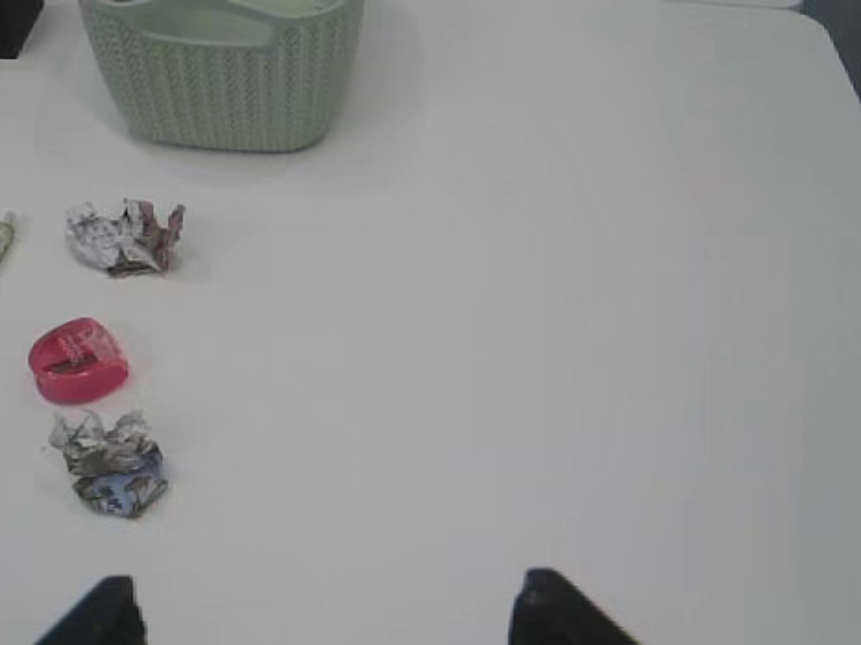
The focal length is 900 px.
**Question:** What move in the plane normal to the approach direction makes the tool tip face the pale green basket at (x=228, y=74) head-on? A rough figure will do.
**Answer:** Left 4cm, up 3cm

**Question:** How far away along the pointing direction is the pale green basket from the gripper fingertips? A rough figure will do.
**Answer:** 41cm

